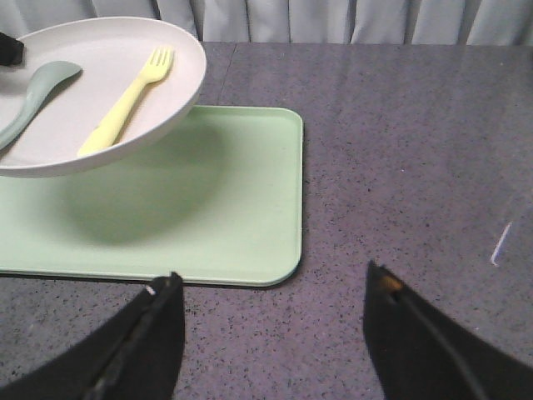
* **Euclidean distance to the fork near (158, 64) from fingertips:** 340mm
* **gap fingertips the grey-green spoon near (51, 74):** 379mm
* **lateral correction for the tray near (202, 206):** left: 66mm
* **gripper advance to level with the tray near (202, 206):** 277mm
